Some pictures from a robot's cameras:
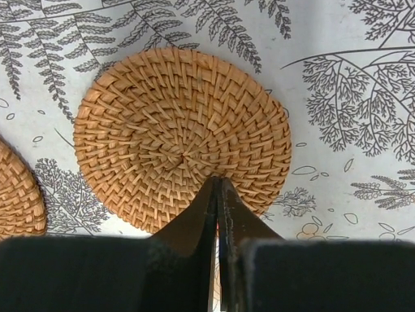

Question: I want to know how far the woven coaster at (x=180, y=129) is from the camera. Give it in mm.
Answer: 140 mm.

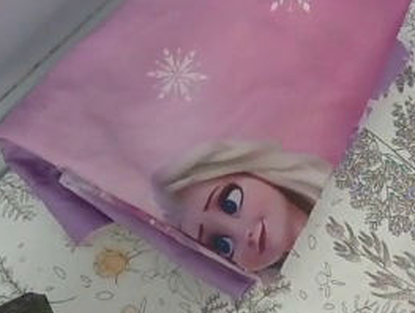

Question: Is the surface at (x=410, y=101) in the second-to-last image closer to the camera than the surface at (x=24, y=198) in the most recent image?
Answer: Yes.

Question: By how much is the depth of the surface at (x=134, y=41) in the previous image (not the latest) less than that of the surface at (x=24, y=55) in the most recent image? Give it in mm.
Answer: 278 mm.

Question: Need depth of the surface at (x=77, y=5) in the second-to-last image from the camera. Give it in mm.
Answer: 127 mm.

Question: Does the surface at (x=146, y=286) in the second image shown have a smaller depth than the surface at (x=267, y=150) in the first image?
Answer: No.

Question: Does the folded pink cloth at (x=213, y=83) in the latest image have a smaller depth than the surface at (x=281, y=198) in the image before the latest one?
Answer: No.

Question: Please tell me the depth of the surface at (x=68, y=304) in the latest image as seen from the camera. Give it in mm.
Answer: 367 mm.

